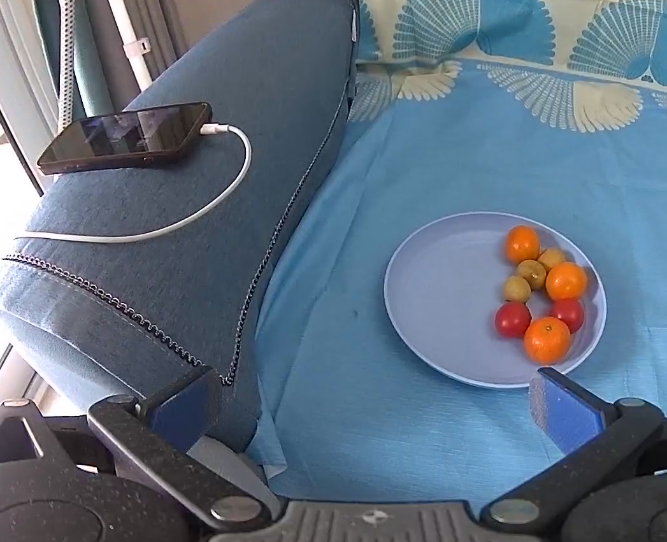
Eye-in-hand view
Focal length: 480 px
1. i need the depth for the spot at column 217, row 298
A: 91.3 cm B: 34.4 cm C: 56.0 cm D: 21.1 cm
B
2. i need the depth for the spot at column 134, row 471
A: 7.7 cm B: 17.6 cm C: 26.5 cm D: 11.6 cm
A
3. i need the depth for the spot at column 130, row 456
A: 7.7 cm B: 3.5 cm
A
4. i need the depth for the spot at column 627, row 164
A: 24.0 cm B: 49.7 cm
B
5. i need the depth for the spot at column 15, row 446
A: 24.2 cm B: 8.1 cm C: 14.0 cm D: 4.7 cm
B
